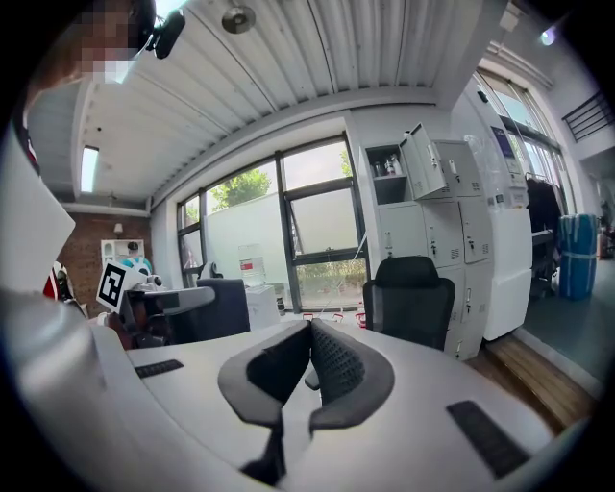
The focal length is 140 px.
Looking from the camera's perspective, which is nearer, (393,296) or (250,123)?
(393,296)

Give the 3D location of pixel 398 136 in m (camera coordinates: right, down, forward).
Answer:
(0.936, -1.181, 1.165)

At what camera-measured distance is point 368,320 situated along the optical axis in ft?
2.67

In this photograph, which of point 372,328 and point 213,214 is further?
point 213,214

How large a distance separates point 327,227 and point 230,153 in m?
1.76

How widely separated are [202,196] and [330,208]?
7.779 ft

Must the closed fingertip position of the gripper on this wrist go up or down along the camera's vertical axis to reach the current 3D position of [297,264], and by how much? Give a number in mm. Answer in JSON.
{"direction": "down", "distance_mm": 145}

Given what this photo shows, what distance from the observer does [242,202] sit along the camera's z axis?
2.07 meters

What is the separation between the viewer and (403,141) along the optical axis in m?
0.74

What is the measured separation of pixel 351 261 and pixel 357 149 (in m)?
1.24

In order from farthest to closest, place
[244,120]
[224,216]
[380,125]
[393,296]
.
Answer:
1. [224,216]
2. [244,120]
3. [380,125]
4. [393,296]

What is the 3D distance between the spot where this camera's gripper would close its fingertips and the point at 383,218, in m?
0.92

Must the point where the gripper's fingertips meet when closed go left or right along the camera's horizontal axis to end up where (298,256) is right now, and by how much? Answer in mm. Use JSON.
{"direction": "left", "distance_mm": 130}

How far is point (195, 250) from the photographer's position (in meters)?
2.43

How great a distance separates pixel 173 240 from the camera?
8.016 feet

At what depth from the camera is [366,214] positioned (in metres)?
1.24

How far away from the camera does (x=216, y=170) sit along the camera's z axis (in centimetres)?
191.7

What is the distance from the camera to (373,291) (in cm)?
85.5

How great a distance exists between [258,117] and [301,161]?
0.83 metres

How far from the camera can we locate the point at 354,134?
128.8 centimetres

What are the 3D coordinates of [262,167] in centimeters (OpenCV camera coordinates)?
(-69.0, -120.7, 194.0)

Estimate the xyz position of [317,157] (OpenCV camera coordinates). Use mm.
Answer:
(110, -1223, 1746)

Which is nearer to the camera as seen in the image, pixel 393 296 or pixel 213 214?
pixel 393 296

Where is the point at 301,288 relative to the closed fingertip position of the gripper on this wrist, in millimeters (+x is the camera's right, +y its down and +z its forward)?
(-99, 471, 1765)

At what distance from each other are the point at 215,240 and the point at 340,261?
6.780 feet

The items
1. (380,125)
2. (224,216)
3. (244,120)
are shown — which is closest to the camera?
(380,125)

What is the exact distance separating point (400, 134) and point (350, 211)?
1.05 metres
